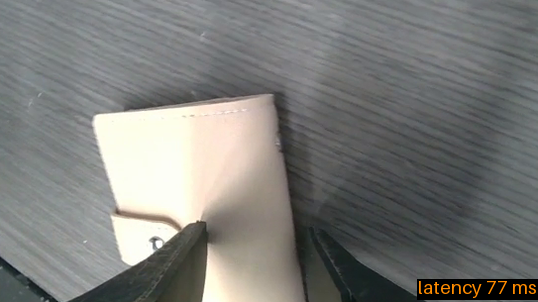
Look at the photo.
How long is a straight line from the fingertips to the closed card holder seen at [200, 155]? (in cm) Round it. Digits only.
3
